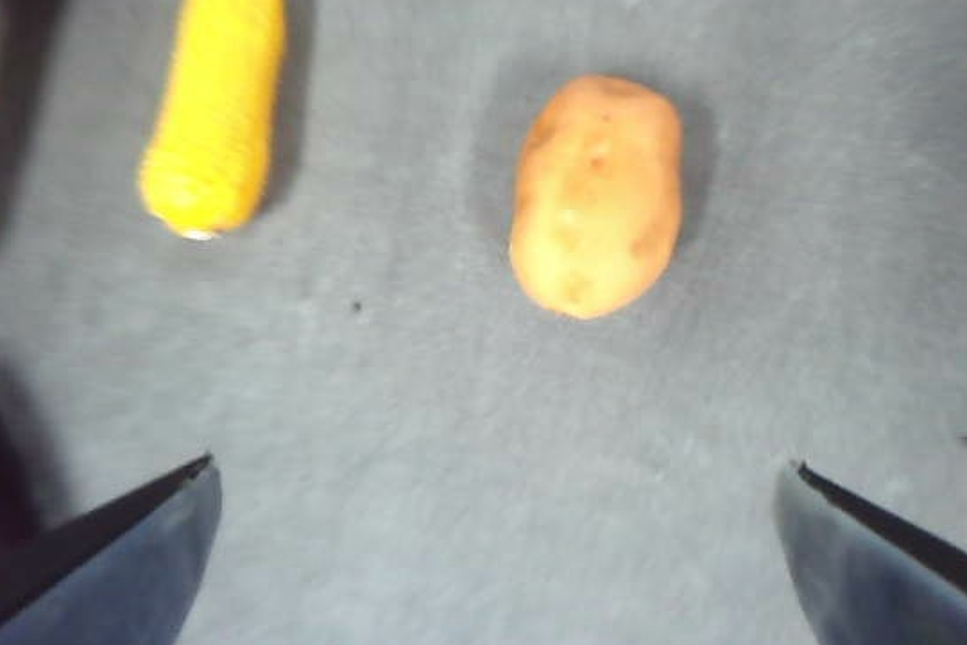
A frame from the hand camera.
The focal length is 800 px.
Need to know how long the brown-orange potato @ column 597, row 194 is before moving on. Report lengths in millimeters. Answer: 90 millimeters
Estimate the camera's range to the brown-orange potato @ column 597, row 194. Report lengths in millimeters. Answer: 284 millimeters
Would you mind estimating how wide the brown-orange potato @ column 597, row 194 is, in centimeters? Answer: 6 centimeters
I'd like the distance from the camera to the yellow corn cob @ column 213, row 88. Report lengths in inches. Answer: 13 inches
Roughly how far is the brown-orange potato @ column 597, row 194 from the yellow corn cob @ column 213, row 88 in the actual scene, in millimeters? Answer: 165 millimeters
